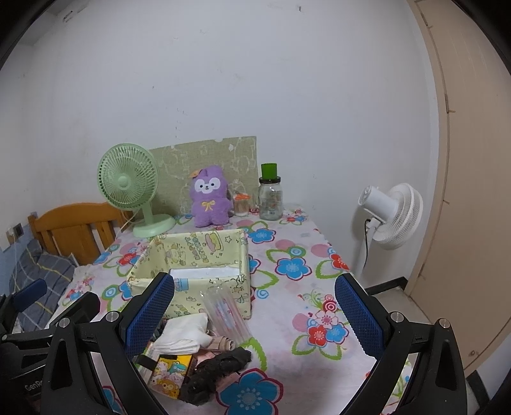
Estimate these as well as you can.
If this photo were printed on thin paper and viewed from the printed side, on which side would the white floor fan be: right or left?
right
If the two objects switched spots, which would shift left in the camera's view, the purple plush toy or the white floor fan?
the white floor fan
